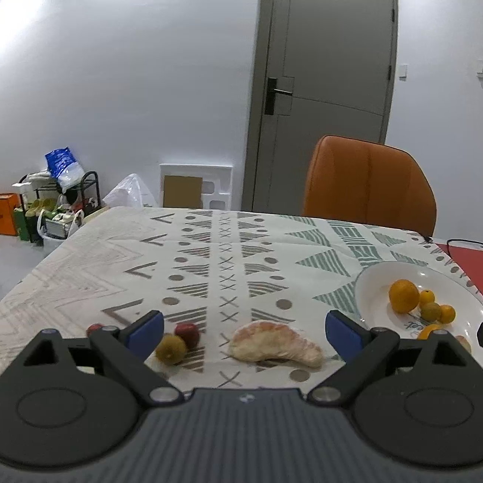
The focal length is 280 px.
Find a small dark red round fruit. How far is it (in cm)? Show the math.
Position in the image: (187, 333)
Edges: (178, 323), (197, 343)
Apparent size = √((197 − 178)² + (343 − 323)²) = 28 px
Physical size ≈ 2.6 cm
Distance from the camera = focal length × physical size ÷ apparent size = 280 × 2.6 ÷ 28 = 26.0 cm
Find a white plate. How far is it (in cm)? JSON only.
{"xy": [373, 284], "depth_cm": 31.5}
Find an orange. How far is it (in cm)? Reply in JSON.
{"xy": [447, 312], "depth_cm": 27.5}
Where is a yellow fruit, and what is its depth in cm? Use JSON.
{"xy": [404, 295], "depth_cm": 29.1}
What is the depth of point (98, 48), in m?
1.242
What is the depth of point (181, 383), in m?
0.213
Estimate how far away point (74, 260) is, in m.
0.347
